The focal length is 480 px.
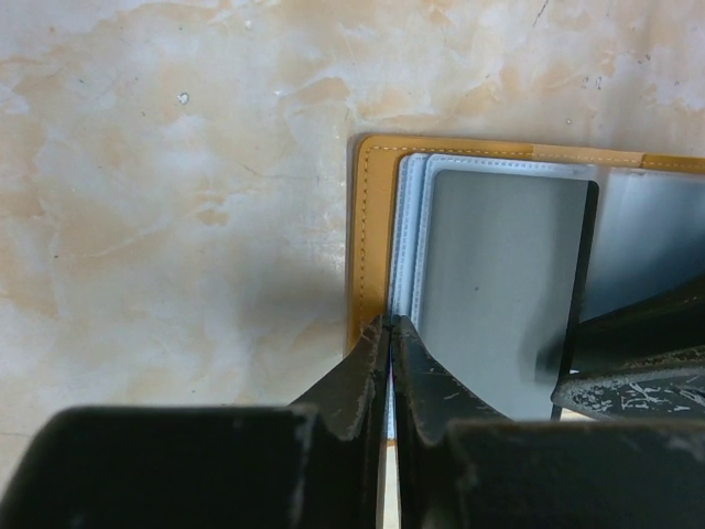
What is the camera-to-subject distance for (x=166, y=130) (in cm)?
11.8

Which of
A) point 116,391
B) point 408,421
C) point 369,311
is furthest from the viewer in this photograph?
point 369,311

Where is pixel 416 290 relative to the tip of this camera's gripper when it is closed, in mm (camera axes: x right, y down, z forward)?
(9, -11, 1)

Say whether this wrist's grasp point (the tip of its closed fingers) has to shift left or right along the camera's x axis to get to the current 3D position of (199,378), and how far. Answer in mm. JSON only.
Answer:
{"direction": "left", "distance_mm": 54}

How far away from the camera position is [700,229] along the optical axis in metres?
0.158

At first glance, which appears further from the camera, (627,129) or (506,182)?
(627,129)

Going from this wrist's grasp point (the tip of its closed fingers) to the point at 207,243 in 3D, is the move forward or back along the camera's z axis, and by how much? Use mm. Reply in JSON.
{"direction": "back", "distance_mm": 21}

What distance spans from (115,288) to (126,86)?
4.8 centimetres

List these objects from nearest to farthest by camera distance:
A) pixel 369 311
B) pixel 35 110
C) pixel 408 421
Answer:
pixel 408 421
pixel 35 110
pixel 369 311

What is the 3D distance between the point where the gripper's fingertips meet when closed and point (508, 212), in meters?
0.053

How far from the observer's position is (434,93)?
14.3 cm

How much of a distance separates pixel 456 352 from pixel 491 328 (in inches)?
0.57

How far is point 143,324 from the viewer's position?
127mm

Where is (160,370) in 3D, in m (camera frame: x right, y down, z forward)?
(-0.051, 0.028, 0.131)

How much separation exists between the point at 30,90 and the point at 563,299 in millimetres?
160

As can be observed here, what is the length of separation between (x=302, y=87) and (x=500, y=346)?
10.4cm

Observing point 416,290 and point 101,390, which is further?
point 416,290

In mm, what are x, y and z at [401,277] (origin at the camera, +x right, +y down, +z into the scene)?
(15, 4, 147)

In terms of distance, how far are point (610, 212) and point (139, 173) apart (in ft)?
0.474

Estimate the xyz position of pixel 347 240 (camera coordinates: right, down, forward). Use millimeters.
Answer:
(-1, -7, 143)

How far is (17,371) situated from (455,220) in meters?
0.121

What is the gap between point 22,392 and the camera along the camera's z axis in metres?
0.119

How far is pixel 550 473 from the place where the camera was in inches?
1.19

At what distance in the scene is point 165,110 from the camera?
0.382 ft

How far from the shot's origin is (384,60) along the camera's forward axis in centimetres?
13.4

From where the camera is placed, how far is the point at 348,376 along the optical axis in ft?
0.314

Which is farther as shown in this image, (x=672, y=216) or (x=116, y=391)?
(x=672, y=216)
